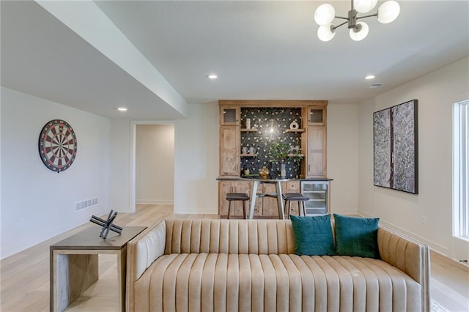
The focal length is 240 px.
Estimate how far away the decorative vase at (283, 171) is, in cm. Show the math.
Edge pixels: (283, 163), (283, 178)
True size ≈ 34.2 cm
Apparent size = 178 − 163 = 15 px
Depth = focal length × true size ÷ apparent size = 240 × 34.2 ÷ 15 = 547.2 cm
